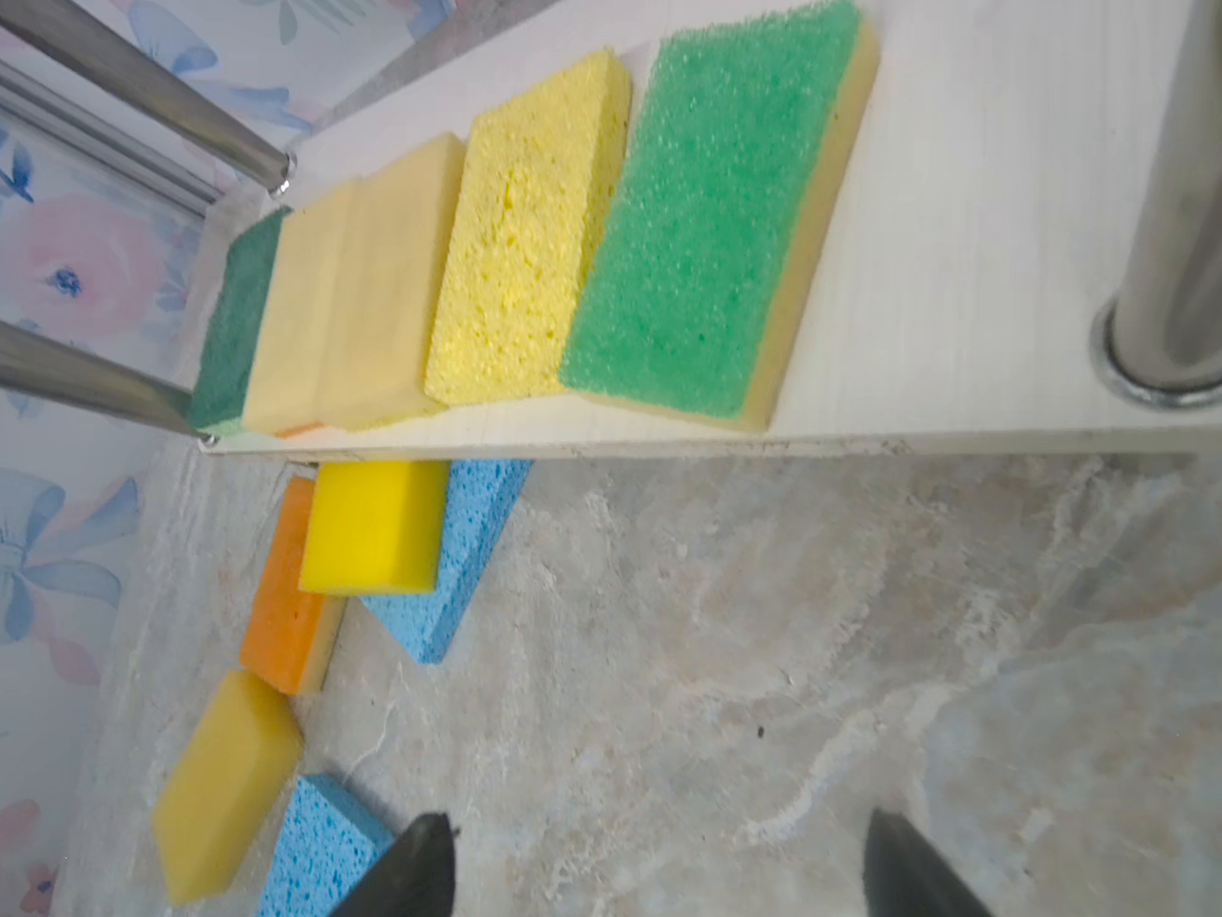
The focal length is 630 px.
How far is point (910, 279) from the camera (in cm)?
16.2
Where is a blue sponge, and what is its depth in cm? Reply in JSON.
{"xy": [422, 618], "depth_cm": 32.2}
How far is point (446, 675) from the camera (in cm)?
32.4
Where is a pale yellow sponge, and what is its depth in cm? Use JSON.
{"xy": [547, 148], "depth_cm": 23.7}
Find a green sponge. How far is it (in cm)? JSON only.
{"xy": [689, 315], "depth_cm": 17.9}
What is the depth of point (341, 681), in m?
0.373
